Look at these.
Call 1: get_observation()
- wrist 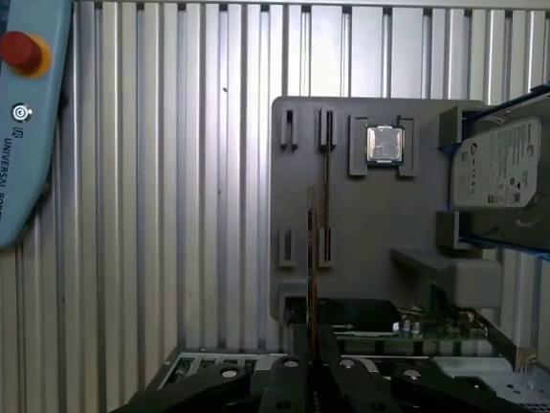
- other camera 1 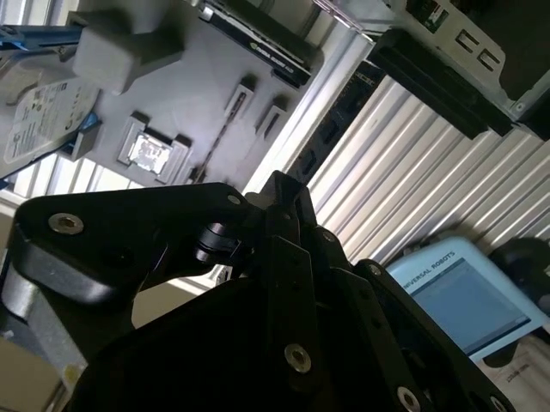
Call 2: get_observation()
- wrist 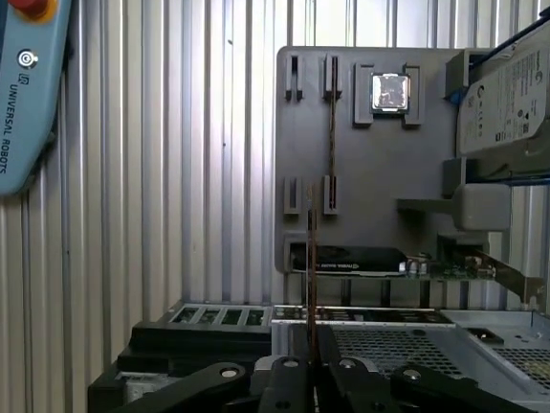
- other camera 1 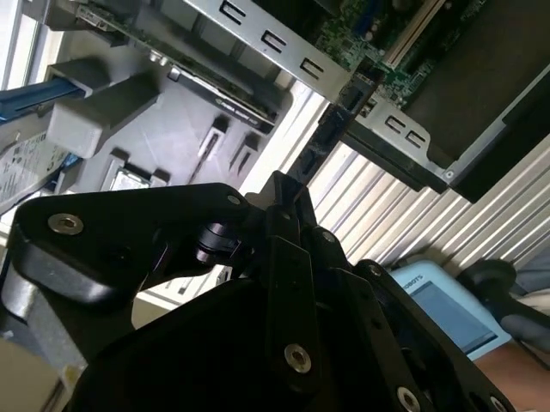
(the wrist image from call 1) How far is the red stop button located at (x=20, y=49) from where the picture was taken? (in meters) Around 0.317 meters
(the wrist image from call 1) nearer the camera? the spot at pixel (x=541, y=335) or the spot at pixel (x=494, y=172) The spot at pixel (x=494, y=172)
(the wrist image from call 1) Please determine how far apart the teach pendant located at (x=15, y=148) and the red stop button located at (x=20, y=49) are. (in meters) Around 0.083 meters
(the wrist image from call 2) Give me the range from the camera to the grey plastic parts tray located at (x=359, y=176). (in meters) Around 0.359 meters
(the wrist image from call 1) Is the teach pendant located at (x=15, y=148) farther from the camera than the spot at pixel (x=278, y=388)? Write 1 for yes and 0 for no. 1
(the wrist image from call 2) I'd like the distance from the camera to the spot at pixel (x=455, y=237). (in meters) Around 0.330 meters
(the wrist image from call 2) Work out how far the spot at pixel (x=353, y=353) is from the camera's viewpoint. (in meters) Around 0.260 meters
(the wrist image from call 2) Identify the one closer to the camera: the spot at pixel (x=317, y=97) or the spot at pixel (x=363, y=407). The spot at pixel (x=363, y=407)
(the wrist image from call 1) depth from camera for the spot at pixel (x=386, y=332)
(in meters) Around 0.290 meters
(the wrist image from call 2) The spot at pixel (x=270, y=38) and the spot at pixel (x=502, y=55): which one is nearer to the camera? The spot at pixel (x=502, y=55)
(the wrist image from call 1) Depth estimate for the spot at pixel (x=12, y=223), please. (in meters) Around 0.341 meters
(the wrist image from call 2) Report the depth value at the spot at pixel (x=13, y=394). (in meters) Around 0.379 meters
